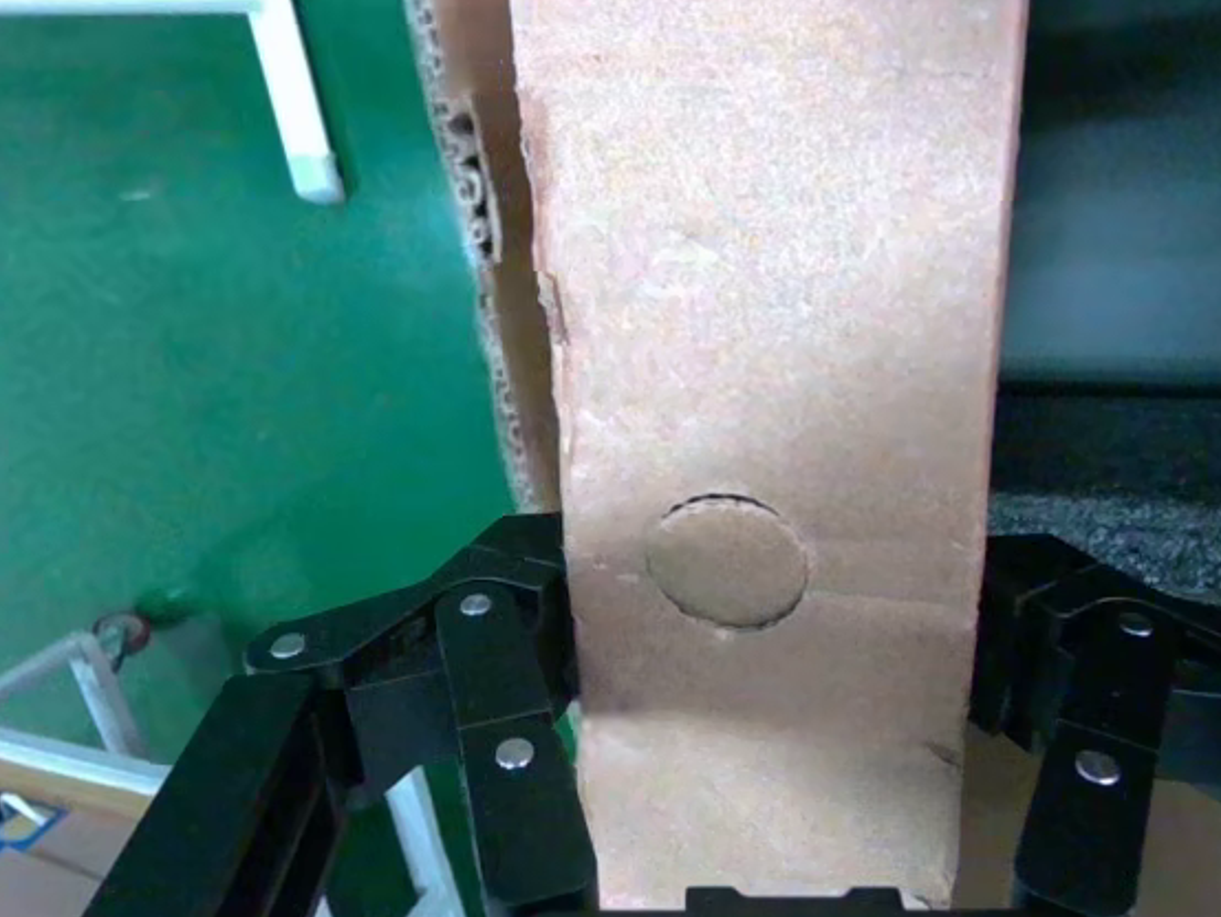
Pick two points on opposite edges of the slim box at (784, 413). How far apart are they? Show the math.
Actual span ≈ 5.4 cm
Opposite edges: (558, 413), (992, 413)
Span in the image = 992 - 558 = 434 px
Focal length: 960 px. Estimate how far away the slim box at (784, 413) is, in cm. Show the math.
Depth = focal length × actual span / span in the image = 960 × 5.4 / 434 = 11.9 cm
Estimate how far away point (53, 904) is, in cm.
106.5
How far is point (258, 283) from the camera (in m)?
1.138
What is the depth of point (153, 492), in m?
1.412
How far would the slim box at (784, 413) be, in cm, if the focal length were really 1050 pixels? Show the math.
Depth = focal length × actual span / span in the image = 1050 × 5.4 / 434 = 13.1 cm
